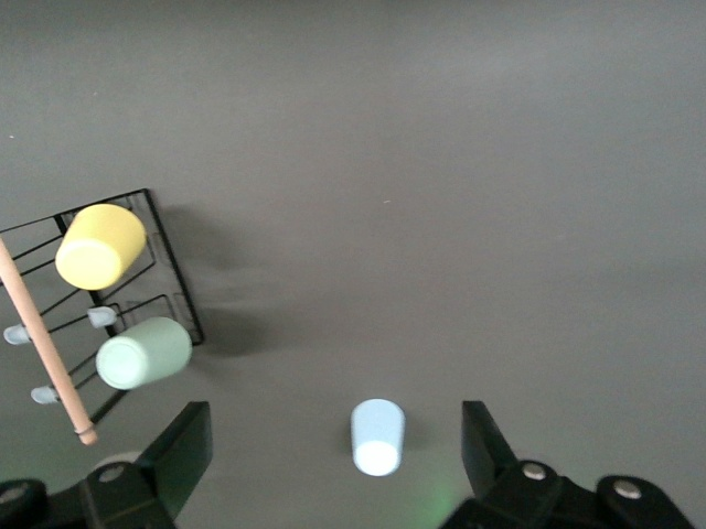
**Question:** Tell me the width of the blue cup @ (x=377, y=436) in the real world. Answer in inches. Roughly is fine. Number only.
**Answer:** 3

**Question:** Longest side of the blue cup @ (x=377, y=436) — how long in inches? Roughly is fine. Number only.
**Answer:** 4

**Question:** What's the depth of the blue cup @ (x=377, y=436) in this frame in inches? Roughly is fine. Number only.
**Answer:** 22

